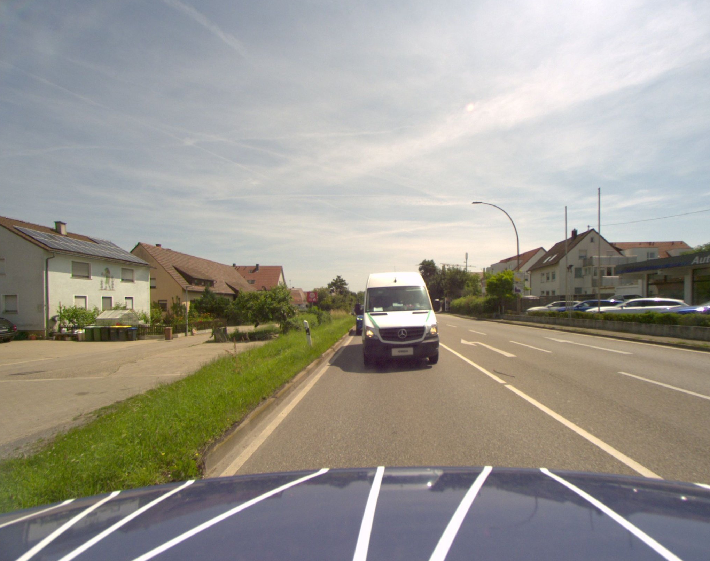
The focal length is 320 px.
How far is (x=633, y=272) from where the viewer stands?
23.4 metres

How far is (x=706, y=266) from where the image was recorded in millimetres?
19054

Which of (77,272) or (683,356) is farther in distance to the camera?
(77,272)

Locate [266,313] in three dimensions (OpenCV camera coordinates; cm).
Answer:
(-591, 238, 2222)

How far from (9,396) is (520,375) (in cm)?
1322

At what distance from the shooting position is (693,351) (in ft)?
26.6

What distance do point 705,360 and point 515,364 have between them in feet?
15.8

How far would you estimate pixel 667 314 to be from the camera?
41.0ft

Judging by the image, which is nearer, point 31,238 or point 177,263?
point 31,238

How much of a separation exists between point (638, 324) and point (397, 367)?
11.2m

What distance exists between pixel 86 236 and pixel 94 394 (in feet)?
106

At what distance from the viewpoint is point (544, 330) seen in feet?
53.9

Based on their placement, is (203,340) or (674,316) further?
(203,340)

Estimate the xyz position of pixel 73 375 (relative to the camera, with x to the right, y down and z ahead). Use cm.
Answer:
(-1008, 348, 1214)

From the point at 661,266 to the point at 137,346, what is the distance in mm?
36667

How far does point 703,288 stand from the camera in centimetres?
2458

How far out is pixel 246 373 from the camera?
8.47m

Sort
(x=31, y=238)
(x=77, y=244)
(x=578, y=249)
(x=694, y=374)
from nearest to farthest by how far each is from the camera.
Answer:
(x=694, y=374) → (x=31, y=238) → (x=77, y=244) → (x=578, y=249)

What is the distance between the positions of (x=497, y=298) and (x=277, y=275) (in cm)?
5752

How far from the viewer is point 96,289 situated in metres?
29.5

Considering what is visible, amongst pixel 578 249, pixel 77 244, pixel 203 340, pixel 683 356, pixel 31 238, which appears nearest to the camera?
pixel 683 356

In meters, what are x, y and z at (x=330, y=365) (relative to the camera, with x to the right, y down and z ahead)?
(-0.64, 2.44, 9.01)

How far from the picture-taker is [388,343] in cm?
736
